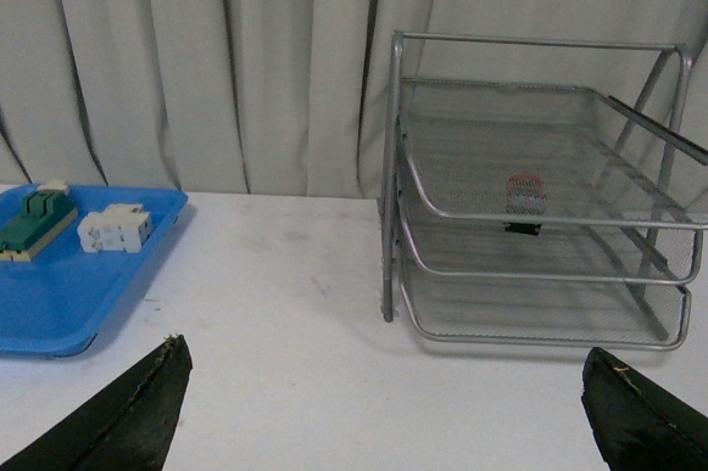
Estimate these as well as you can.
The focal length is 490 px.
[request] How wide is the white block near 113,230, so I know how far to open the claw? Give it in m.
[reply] About 0.086 m across.
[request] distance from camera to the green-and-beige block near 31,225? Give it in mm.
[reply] Roughly 591 mm.
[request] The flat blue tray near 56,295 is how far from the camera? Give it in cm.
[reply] Approximately 52.5 cm.
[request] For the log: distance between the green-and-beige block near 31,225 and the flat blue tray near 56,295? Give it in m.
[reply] That's roughly 0.124 m.
